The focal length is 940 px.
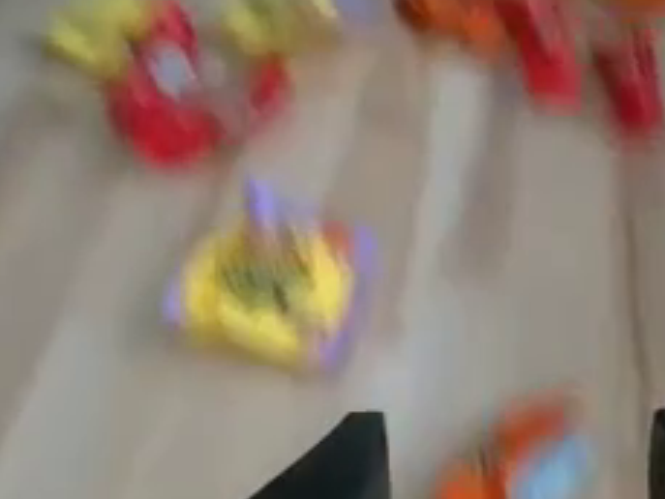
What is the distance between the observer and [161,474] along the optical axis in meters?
0.341

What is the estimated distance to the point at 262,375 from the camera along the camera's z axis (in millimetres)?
371

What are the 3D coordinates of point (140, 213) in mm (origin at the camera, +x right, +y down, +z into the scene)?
(-83, -16, 436)

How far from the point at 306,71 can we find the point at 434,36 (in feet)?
0.255

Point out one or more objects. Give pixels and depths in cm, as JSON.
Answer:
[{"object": "orange-red packet", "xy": [503, 483], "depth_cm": 31.6}]

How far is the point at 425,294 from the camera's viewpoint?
0.399 metres

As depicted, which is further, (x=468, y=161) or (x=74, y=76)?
(x=74, y=76)

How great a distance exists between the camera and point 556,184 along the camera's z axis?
0.449 metres

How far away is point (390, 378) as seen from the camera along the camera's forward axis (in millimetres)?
368

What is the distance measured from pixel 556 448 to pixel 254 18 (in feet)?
1.008

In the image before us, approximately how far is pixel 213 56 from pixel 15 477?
260 mm

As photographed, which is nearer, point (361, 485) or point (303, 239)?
point (361, 485)

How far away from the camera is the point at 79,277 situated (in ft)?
1.341

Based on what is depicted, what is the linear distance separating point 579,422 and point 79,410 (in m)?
0.187

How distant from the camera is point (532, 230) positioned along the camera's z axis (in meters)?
0.426

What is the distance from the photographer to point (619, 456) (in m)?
0.341

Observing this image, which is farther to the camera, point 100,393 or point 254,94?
point 254,94

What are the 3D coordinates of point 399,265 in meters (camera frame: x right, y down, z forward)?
(0.030, 0.007, 0.412)
